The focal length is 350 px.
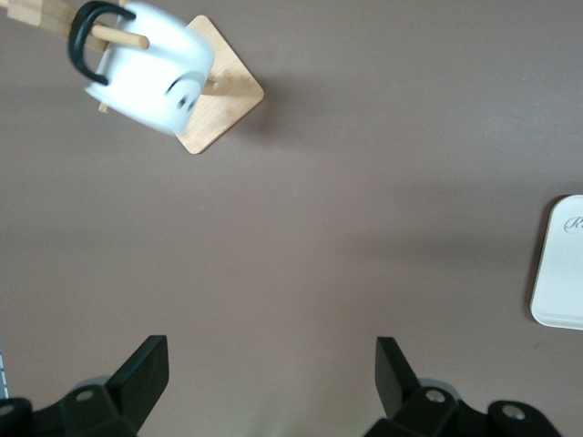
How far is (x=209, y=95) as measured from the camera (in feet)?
1.888

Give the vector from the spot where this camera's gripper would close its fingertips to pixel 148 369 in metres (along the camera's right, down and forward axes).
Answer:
(-0.044, -0.008, -0.034)

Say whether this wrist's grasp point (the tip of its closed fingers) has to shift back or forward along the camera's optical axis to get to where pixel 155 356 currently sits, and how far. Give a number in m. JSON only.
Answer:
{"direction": "back", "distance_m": 0.027}

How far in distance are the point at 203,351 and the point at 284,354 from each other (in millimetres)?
158

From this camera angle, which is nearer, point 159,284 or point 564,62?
point 564,62

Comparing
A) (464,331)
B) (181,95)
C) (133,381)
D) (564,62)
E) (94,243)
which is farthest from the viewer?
(94,243)

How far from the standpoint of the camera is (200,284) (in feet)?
2.134

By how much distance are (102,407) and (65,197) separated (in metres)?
0.669

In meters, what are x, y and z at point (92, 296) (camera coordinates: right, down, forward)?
(-0.393, 0.144, 0.681)

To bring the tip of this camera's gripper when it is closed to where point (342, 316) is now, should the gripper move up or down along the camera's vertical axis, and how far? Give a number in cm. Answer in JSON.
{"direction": "down", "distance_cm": 10.6}

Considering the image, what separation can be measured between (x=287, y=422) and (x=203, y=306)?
0.285 meters

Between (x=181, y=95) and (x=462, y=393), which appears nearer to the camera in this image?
(x=181, y=95)

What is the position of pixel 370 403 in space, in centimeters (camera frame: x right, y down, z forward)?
(14.2, 34.1, 65.9)

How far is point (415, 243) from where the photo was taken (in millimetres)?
591

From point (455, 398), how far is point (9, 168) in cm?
80.7

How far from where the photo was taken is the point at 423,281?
60.2 cm

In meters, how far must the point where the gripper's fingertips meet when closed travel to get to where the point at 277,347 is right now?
0.523

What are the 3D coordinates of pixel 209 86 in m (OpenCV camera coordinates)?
(-0.137, -0.219, 0.569)

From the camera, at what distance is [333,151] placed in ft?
1.894

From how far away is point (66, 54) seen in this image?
1.957 feet

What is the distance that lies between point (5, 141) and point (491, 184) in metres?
0.849

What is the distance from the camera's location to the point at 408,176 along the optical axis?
57.1 cm

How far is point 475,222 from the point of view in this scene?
57.4 cm

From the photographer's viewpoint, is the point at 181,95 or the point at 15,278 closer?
the point at 181,95

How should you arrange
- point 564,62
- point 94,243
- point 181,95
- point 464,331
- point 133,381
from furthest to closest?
point 94,243 → point 464,331 → point 564,62 → point 181,95 → point 133,381

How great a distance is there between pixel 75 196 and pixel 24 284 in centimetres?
22.2

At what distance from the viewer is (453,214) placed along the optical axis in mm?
575
